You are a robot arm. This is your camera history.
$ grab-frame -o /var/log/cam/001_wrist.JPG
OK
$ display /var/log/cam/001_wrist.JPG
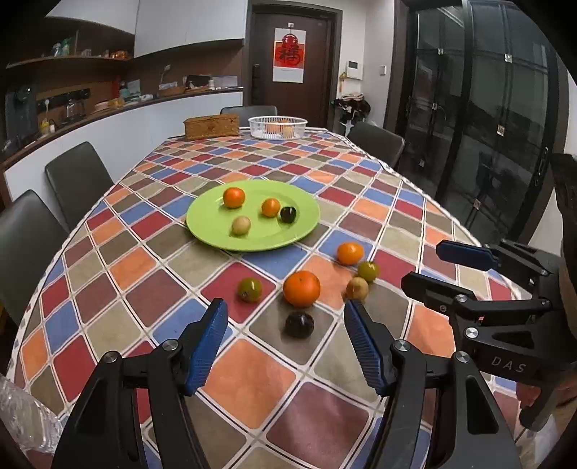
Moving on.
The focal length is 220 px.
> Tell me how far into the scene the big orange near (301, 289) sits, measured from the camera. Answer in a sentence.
I'd estimate 21.9 cm.
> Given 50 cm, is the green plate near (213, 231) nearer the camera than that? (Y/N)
Y.
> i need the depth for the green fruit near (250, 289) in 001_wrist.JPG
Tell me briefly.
Roughly 22.6 cm from the viewpoint.
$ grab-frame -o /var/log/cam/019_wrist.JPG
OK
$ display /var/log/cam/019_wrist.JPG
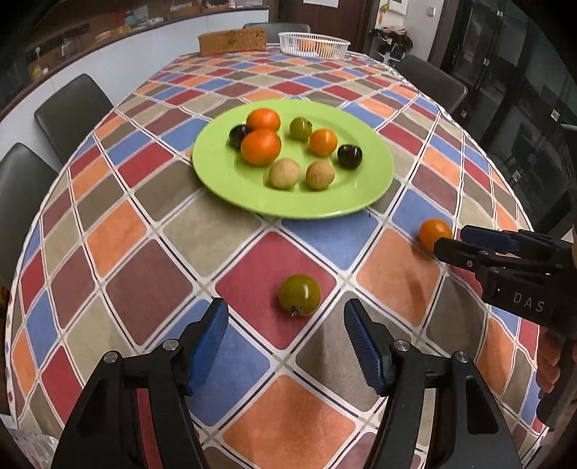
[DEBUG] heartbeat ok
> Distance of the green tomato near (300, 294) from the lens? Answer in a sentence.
It's about 13.3 cm away.
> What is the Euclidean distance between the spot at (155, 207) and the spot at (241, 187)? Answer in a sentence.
I get 8.9 cm.
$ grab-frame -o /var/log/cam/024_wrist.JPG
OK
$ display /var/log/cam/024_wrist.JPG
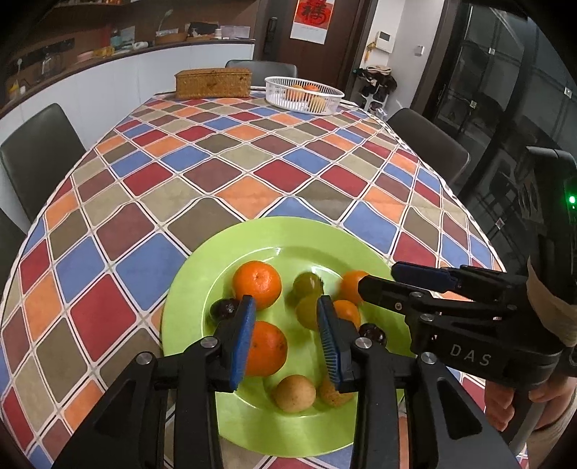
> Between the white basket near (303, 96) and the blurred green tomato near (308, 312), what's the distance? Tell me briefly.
Just about 59.9 cm.
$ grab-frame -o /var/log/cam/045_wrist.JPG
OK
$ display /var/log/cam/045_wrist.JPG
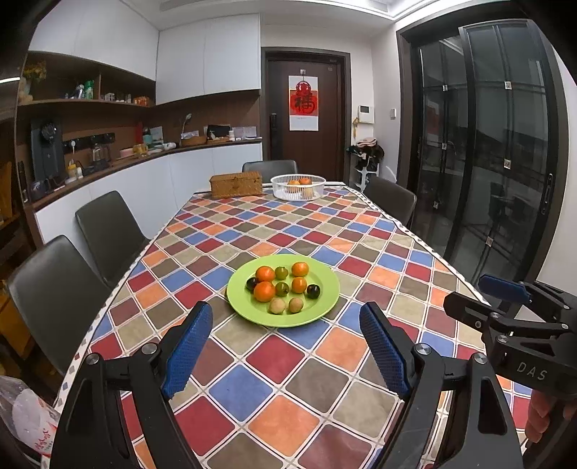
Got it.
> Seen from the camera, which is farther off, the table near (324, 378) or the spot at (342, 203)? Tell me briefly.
the spot at (342, 203)
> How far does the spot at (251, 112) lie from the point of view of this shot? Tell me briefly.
Close to 193.5 cm.
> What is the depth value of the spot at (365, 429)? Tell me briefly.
Depth: 19.0 cm.
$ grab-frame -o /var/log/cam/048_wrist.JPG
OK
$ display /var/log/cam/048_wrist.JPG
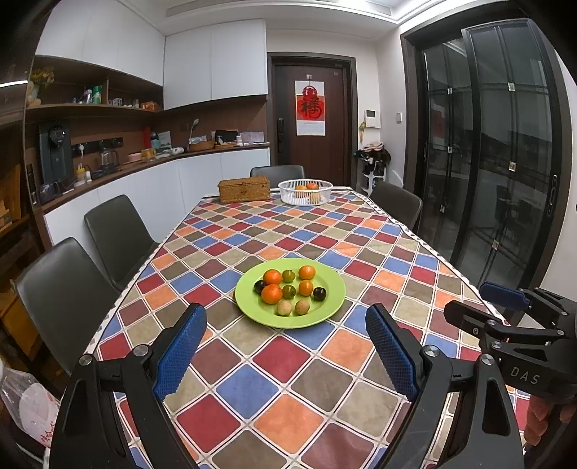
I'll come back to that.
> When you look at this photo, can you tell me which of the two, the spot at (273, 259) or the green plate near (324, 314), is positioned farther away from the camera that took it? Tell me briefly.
The spot at (273, 259), by depth.
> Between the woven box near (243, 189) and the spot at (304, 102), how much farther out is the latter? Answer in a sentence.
That's about 106.7 cm.
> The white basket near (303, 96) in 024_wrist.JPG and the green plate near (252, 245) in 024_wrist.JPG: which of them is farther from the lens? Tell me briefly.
Looks like the white basket.
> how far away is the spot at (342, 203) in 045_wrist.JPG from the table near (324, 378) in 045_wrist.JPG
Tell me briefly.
Around 77.7 cm, point to point.
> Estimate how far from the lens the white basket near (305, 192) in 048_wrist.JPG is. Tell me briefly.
Estimated at 91.2 cm.
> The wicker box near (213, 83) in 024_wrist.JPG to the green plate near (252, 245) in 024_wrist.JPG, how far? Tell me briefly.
Roughly 64.2 cm in a straight line.
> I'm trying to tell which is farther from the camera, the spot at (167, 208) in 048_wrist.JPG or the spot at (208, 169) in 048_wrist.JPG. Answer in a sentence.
The spot at (208, 169) in 048_wrist.JPG is further.
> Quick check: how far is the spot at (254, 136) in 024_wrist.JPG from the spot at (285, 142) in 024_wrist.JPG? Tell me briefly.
About 6.2 cm.
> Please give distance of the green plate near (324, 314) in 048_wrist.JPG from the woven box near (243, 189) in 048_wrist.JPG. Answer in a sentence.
I'd say 81.9 cm.
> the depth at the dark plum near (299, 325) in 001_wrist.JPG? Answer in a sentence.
I'd estimate 19.8 cm.
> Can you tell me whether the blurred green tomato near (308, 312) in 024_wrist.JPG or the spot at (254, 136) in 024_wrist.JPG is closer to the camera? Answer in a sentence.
That would be the blurred green tomato near (308, 312) in 024_wrist.JPG.
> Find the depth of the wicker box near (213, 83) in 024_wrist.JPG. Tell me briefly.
Around 53.9 cm.
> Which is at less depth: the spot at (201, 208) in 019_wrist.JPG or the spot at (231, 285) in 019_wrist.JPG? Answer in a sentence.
The nearer one is the spot at (231, 285) in 019_wrist.JPG.
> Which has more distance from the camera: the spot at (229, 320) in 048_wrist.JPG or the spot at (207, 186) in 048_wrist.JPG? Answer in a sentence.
The spot at (207, 186) in 048_wrist.JPG, it's more distant.
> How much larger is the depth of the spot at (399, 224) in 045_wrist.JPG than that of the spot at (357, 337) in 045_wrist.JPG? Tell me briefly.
by 38.9 cm
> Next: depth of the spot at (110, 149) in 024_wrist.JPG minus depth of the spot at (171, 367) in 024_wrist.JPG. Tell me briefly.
26.0 cm behind.
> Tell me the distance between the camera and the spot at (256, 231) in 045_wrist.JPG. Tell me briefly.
68.7 cm, roughly.
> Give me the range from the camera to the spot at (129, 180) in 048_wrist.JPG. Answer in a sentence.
Its depth is about 108.7 cm.
